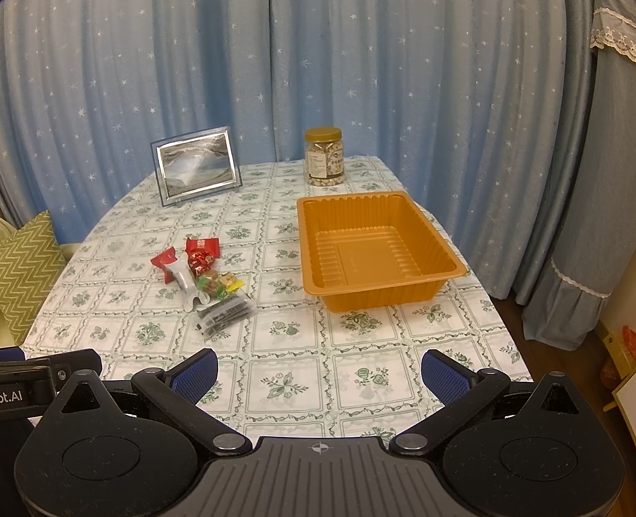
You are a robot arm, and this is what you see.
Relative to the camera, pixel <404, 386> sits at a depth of 12.6 in.
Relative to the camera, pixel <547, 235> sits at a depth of 44.9 in.
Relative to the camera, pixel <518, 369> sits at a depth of 12.4 in.
